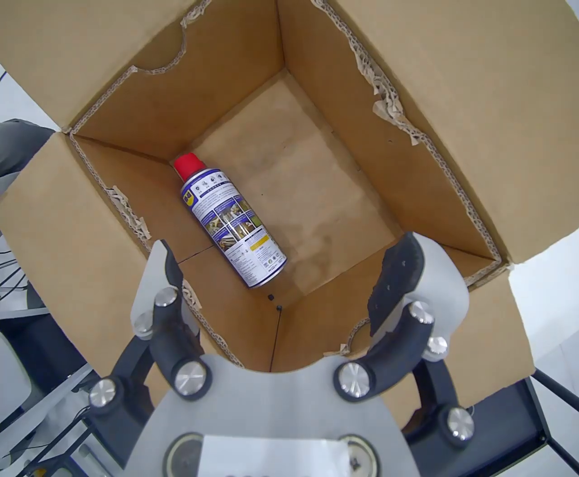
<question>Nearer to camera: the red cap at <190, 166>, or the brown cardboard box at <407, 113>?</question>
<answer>the brown cardboard box</answer>
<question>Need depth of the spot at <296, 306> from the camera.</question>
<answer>approx. 31.8 cm</answer>
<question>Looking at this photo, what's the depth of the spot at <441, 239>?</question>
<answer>approx. 21.6 cm</answer>
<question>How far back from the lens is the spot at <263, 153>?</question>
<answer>approx. 31.1 cm</answer>
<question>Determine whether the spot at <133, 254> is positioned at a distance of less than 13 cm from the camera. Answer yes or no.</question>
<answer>no</answer>
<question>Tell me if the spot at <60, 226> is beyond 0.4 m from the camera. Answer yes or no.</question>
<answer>no</answer>
